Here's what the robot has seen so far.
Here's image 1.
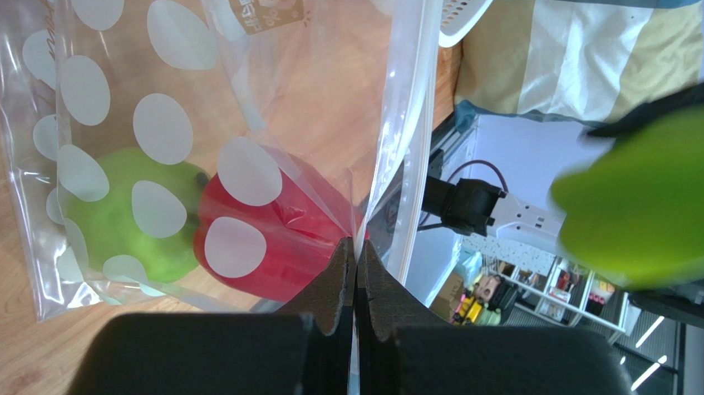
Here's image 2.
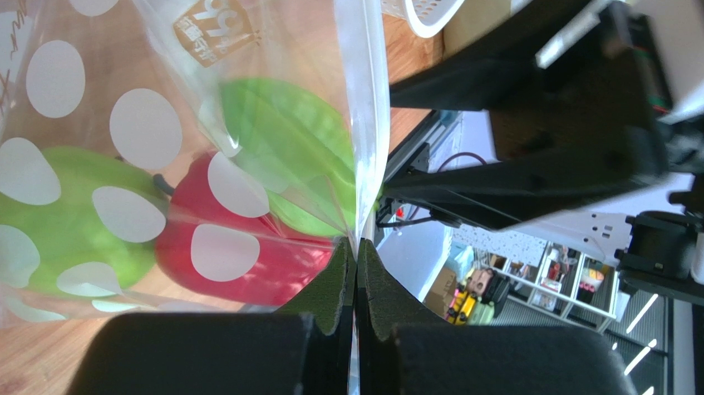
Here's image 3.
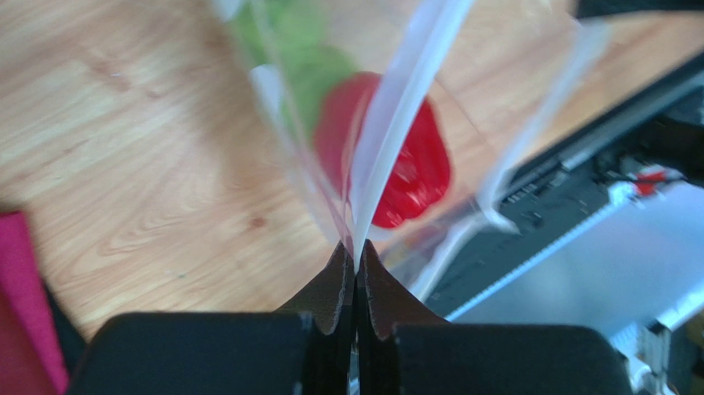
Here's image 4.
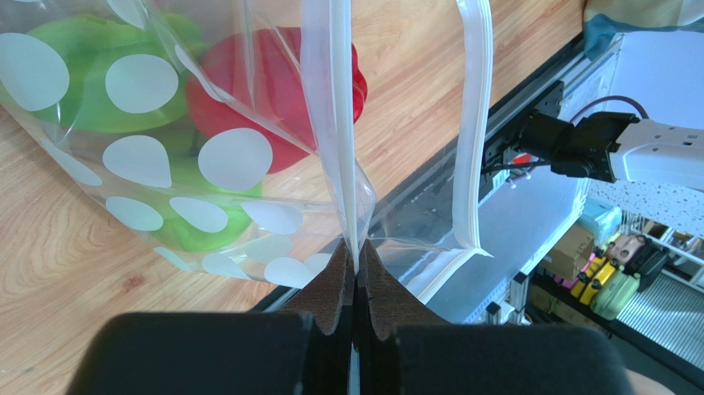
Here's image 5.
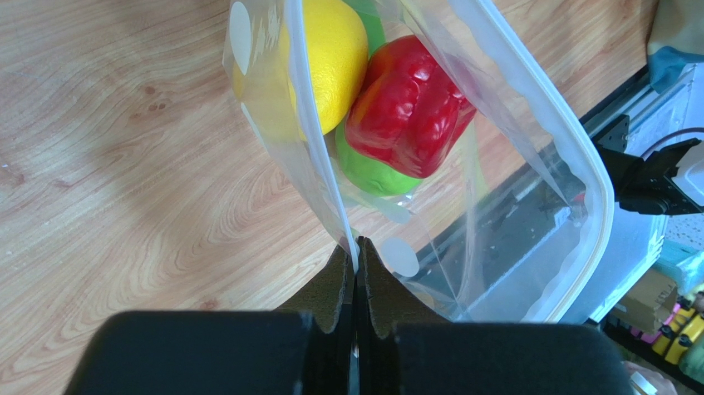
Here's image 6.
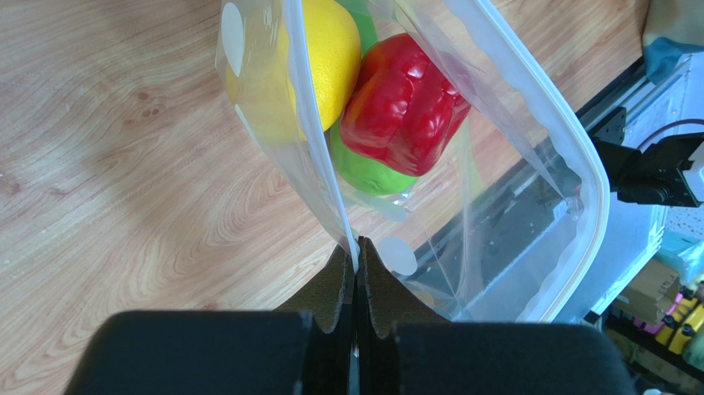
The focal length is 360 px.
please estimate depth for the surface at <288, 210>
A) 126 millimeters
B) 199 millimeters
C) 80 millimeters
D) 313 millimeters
D)
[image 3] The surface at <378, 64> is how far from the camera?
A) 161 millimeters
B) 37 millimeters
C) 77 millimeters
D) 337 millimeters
D)
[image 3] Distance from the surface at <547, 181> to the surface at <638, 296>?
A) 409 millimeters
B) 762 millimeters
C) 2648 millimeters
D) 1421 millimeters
A)
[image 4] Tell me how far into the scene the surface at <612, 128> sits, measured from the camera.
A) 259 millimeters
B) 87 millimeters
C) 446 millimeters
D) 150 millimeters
C)
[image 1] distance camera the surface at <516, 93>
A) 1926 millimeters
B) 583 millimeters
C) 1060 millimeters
B)
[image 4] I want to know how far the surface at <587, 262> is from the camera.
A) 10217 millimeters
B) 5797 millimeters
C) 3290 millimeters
C)
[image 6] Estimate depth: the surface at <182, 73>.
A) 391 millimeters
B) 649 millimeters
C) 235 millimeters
C)
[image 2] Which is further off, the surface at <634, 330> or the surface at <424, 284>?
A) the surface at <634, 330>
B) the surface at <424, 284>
A)
